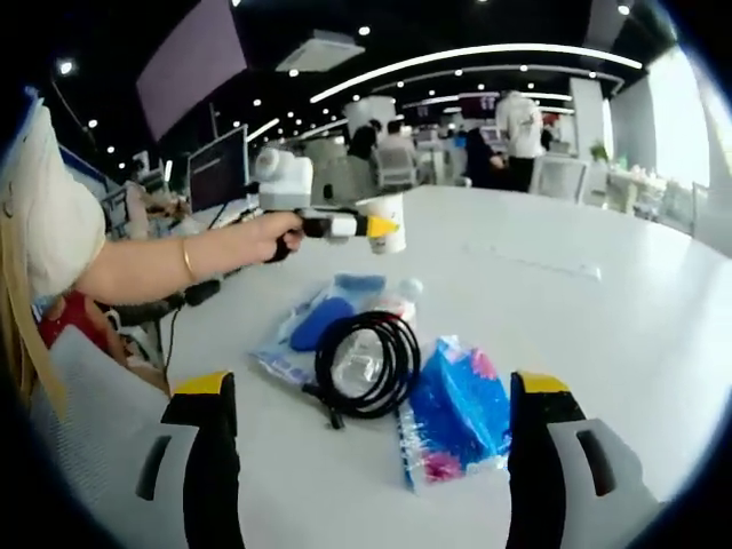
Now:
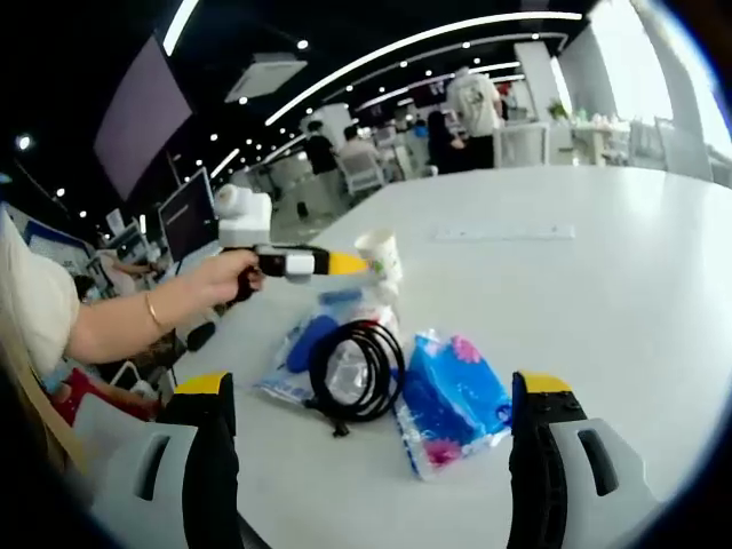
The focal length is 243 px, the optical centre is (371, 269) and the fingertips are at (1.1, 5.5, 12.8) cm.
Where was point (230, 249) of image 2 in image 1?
[272, 211]
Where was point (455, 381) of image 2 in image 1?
[470, 395]
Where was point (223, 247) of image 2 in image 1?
[264, 209]
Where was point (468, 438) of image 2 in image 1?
[475, 456]
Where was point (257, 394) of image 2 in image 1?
[252, 365]
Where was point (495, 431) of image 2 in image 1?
[502, 452]
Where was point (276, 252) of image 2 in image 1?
[320, 215]
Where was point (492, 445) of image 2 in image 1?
[498, 467]
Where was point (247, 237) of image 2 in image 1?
[287, 201]
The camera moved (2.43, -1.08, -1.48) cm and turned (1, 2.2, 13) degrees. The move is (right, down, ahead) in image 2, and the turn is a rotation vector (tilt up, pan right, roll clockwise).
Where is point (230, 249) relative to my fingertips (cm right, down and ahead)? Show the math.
In image 1: (272, 211)
Lens distortion: too large to triangulate
Estimated depth ≈ 24.5 cm
Right of the camera ≈ -16.1 cm
Down from the camera ≈ -2.3 cm
Offset = (right, down, depth) − fingertips = (-16.1, -2.3, 24.5) − (1.1, 5.5, 12.8) = (-17.2, -7.8, 11.7) cm
Would the fingertips close on that exact spot? no
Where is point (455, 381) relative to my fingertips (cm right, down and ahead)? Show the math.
In image 1: (470, 395)
Lens distortion: too large to triangulate
Estimated depth ≈ 19.1 cm
Right of the camera ≈ 7.6 cm
Down from the camera ≈ 10.0 cm
Offset = (right, down, depth) − fingertips = (7.6, 10.0, 19.1) − (1.1, 5.5, 12.8) = (6.5, 4.5, 6.3) cm
Would the fingertips close on that exact spot? no
